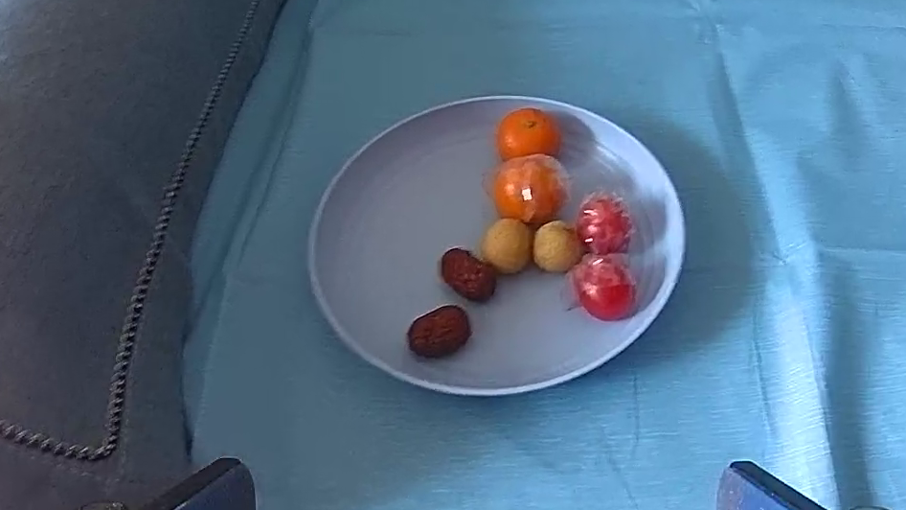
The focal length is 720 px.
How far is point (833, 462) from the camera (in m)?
0.307
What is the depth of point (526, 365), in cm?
35.3
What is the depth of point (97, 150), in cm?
33.2
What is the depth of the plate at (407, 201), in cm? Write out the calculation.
Physical span ≈ 20.1 cm
Edges: (309, 245), (684, 245)
Span in pixels = 684 - 309 = 375 px
Depth = focal length · physical span / span in pixels = 720 · 20.1 / 375 = 38.6 cm
